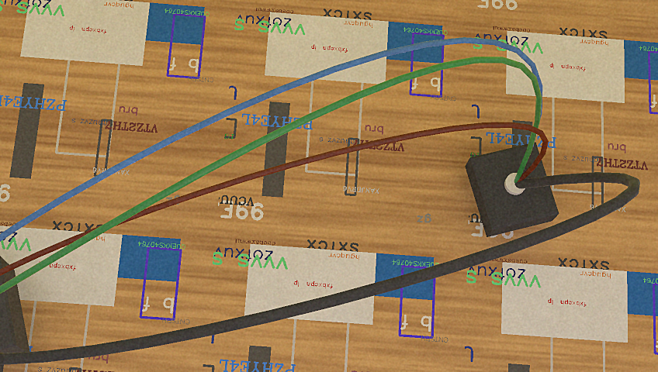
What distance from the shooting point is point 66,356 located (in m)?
0.672

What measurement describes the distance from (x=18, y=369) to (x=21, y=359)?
0.441 feet

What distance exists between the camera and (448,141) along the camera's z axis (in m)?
0.877

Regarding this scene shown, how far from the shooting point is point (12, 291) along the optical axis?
79.9 centimetres

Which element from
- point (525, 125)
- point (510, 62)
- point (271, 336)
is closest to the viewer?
point (510, 62)

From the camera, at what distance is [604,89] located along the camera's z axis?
0.896 m

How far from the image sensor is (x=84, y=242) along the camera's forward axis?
58.1cm

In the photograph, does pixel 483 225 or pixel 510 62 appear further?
pixel 483 225

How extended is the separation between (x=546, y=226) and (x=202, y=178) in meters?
0.267

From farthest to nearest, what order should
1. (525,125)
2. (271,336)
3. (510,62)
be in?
1. (271,336)
2. (525,125)
3. (510,62)

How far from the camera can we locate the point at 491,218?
833mm

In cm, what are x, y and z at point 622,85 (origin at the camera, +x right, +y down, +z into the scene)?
(23.6, -8.1, 89.7)

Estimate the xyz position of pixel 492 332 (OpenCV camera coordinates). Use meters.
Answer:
(0.122, 0.109, 0.836)

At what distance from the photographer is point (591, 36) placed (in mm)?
908

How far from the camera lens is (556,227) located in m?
0.639

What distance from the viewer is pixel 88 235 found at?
1.898ft

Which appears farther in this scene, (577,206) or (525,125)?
(577,206)

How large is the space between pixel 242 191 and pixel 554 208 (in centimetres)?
23.6

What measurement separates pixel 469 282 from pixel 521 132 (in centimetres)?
12.9

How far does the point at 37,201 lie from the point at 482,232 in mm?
339

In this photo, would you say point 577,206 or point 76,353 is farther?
point 577,206

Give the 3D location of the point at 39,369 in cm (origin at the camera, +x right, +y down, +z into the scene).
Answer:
(-21.0, 13.3, 81.2)

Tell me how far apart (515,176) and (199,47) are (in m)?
0.269
